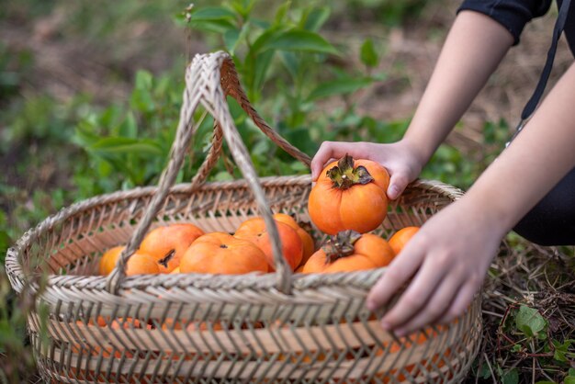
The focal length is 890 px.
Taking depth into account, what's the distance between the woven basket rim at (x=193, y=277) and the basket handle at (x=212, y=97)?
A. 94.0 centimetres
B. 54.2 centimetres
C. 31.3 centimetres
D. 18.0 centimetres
D
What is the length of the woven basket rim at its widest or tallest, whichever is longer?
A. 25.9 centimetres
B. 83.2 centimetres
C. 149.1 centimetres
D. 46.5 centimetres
D
